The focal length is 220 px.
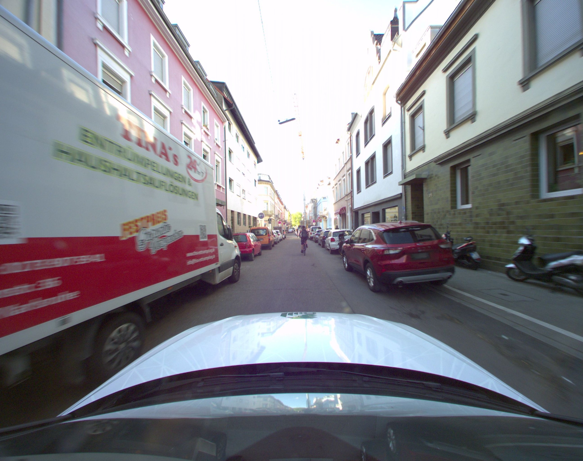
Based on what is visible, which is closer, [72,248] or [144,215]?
[72,248]

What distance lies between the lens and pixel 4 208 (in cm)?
146

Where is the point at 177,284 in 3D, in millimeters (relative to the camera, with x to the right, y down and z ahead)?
(-1798, 829, 3329)

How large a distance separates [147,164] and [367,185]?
17.0 meters

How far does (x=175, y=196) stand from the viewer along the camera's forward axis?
354 centimetres

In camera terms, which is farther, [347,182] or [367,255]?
[347,182]

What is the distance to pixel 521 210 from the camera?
5504 millimetres

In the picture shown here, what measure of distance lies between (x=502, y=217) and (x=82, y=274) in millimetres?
8643

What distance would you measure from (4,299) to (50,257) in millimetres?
368

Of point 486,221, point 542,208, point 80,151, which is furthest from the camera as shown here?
point 486,221

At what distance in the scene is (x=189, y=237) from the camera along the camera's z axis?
3826mm

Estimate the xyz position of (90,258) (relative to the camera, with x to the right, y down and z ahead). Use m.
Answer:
(-1.91, 0.27, 2.03)

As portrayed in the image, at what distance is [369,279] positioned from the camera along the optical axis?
543 cm

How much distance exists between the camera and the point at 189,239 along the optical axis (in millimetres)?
3846

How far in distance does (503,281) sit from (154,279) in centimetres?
728

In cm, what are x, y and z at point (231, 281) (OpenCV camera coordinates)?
(-192, 156, 657)

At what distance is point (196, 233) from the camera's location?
13.5ft

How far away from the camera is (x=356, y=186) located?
2076 centimetres

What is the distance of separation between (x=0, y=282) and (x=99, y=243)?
735mm

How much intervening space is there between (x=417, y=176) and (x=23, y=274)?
11.0 metres

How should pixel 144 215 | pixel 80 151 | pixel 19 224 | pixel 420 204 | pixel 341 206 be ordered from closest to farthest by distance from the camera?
pixel 19 224, pixel 80 151, pixel 144 215, pixel 420 204, pixel 341 206

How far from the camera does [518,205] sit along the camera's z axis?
5.57 metres

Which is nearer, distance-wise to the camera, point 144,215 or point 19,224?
point 19,224
